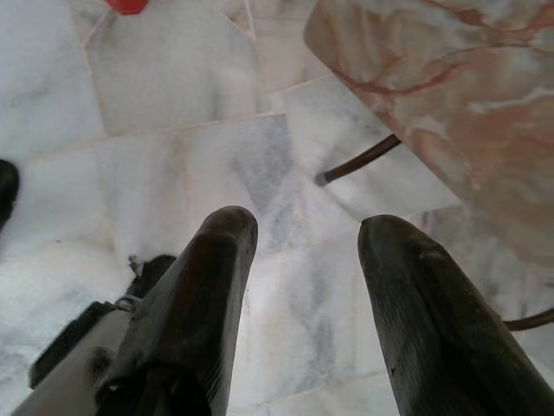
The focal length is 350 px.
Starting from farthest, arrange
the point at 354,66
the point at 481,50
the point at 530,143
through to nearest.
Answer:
the point at 354,66, the point at 530,143, the point at 481,50

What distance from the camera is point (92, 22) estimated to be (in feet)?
2.064

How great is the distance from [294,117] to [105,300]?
496 mm

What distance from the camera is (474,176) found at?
1.411 feet

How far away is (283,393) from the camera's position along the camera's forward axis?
0.704 m

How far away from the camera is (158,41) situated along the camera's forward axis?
65.3 cm

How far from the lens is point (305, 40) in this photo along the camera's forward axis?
44.4cm

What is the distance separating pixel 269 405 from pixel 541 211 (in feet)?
1.927

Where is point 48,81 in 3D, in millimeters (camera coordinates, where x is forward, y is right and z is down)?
(614, -401, -222)

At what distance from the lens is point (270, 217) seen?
69.3 cm

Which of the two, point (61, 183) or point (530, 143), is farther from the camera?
point (61, 183)

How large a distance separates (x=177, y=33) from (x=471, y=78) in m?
0.541

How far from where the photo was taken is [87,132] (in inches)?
24.64

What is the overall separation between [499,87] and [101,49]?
0.635 metres

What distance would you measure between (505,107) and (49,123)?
2.237 feet

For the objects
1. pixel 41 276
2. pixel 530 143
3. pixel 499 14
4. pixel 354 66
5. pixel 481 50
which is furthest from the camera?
pixel 41 276

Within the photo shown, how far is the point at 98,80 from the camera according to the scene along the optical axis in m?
0.630

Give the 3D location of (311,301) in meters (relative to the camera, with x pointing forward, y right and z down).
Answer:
(0.711, 0.072, 0.192)

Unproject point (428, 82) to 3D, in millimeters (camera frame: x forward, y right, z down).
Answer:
(364, 160, -130)

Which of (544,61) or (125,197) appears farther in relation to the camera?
(125,197)

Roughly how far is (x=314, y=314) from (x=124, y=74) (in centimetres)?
59.0

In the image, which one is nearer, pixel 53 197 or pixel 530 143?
pixel 530 143

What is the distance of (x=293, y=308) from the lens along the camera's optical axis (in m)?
0.705
